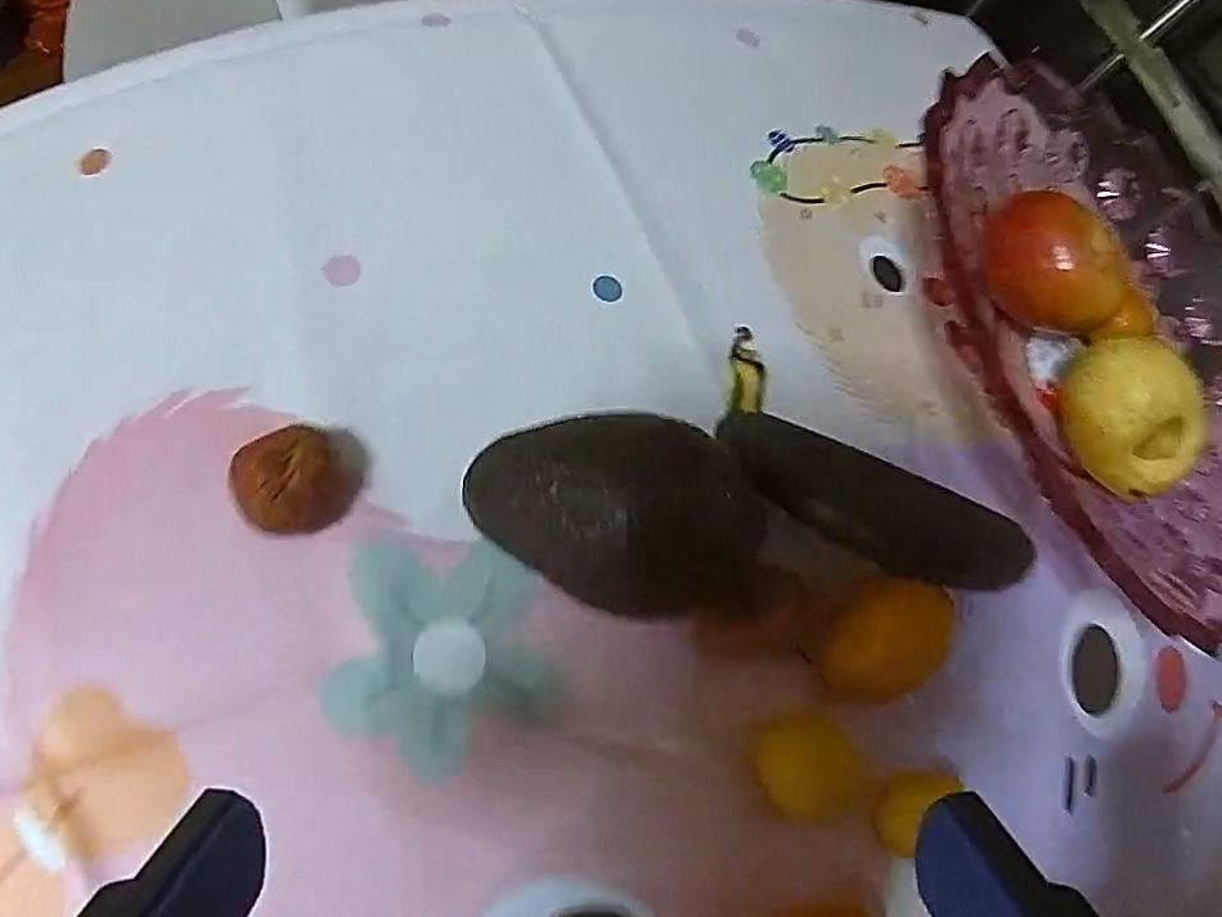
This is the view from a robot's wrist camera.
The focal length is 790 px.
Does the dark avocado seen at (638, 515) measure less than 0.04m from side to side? No
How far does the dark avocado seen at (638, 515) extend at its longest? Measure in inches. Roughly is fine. 3in.
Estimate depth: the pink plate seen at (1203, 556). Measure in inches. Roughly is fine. 11in or so.
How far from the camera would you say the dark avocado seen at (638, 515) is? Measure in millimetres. Maybe 197mm.
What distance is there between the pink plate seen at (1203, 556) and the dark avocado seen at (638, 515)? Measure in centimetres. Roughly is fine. 28cm or so.
